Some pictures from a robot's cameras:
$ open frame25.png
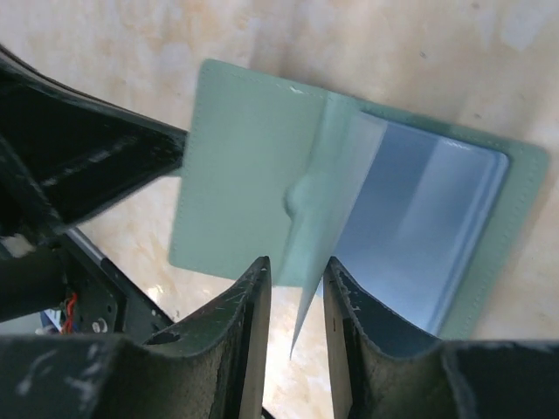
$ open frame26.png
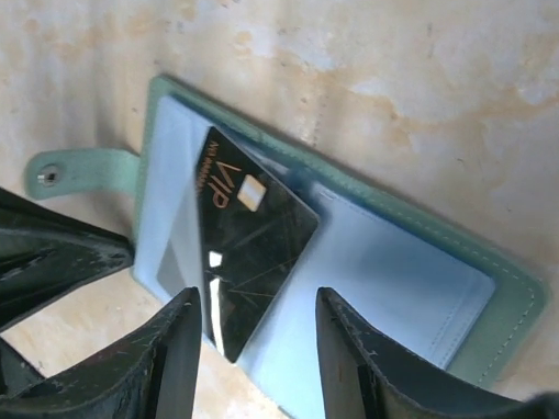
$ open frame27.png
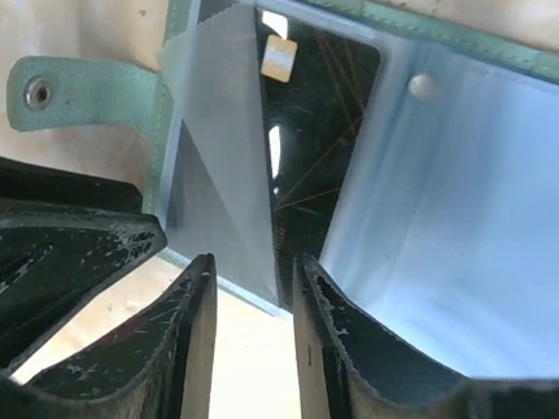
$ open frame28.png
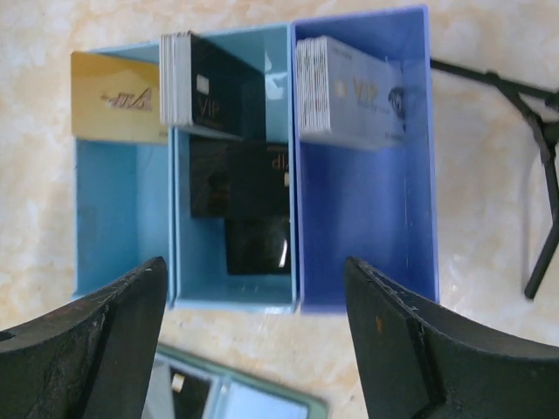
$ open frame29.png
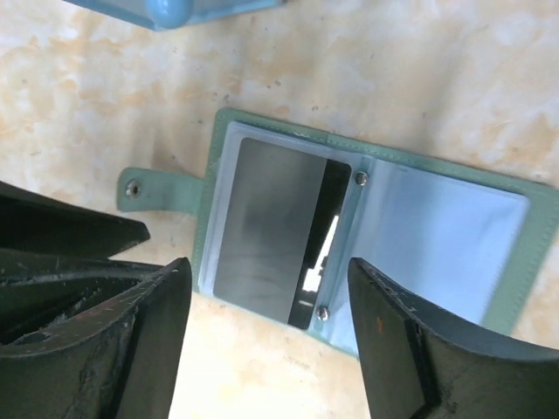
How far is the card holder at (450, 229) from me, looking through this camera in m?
0.17
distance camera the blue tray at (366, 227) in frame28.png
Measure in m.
0.28
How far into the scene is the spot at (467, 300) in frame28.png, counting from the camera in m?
0.27
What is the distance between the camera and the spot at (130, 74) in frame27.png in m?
0.18
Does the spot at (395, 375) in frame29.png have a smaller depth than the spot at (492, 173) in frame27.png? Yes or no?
Yes.
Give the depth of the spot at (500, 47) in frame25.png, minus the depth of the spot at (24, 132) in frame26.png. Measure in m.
-0.13
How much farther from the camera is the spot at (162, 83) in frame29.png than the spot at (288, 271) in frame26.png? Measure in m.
0.04
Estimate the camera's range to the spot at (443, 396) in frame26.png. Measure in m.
0.07
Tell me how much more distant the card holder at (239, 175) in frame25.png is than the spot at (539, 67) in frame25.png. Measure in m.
0.05
